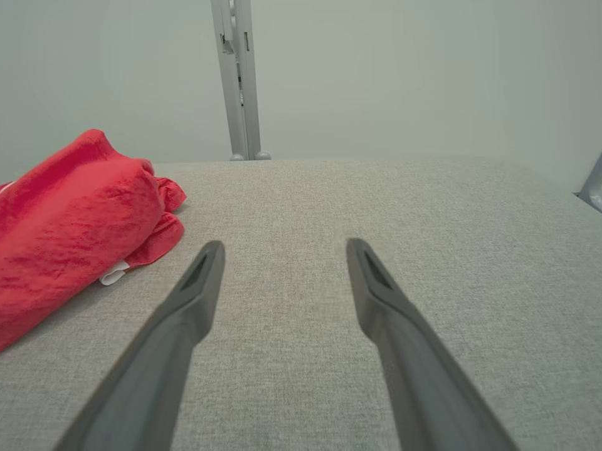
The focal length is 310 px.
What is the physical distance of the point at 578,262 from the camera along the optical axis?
0.27 m

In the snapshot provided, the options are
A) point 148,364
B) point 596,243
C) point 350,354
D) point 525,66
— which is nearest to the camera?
point 148,364

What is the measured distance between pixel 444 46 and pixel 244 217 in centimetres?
60.2

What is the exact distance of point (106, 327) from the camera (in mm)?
192

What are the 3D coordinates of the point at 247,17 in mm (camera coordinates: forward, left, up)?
(566, 101, 392)

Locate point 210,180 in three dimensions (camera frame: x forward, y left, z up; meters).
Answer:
(0.363, 0.109, 0.055)

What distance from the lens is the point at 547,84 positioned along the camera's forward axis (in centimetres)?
71.3

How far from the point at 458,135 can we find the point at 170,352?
0.83 m

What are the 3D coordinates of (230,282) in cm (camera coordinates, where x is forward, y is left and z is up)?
(22.9, 5.3, -4.3)

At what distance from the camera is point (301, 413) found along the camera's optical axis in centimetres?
16.3

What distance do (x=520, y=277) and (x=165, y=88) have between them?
665 mm

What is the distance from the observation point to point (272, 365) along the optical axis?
0.18 m

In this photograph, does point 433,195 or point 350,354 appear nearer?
point 350,354

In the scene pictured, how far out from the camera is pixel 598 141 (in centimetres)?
81.6

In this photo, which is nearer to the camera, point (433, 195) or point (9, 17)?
point (433, 195)

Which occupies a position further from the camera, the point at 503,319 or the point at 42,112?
the point at 42,112

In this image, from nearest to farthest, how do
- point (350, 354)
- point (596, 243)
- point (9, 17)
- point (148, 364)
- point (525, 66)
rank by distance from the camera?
point (148, 364) < point (350, 354) < point (596, 243) < point (9, 17) < point (525, 66)

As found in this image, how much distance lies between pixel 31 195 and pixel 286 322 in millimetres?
201

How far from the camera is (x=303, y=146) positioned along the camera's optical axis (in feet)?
2.38

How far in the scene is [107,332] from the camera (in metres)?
0.19

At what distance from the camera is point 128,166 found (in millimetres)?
224

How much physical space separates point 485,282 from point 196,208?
0.26 metres

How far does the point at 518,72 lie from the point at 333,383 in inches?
31.56
